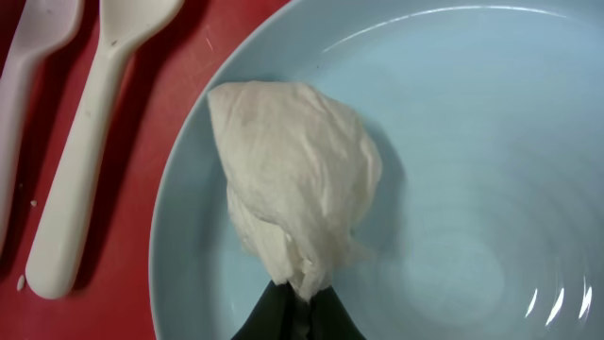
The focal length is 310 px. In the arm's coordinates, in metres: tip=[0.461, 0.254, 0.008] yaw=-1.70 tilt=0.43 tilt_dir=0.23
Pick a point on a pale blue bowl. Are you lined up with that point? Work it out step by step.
Pale blue bowl: at (468, 76)
Going straight down, the gripper lands at: (302, 271)
Gap right in the image ≈ 0.049 m
Gap up in the image ≈ 0.062 m
Image right, in the arm's axes = (cos(yaw), sin(yaw)) = (cos(-1.70), sin(-1.70)) = (-0.129, -0.992)
Image up, in the arm's axes = (-sin(yaw), cos(yaw)) = (0.992, -0.129)
Move = gap right × image right + gap up × image up = 0.049 × (-0.129, -0.992) + 0.062 × (0.992, -0.129) = (0.055, -0.057) m
Goal = tip + move = (0.461, 0.254) + (0.055, -0.057) = (0.516, 0.197) m
Distance to move = √(0.055² + (-0.057)²) = 0.079 m
Lined up (within 0.02 m)? 0.079 ≥ 0.02, so no
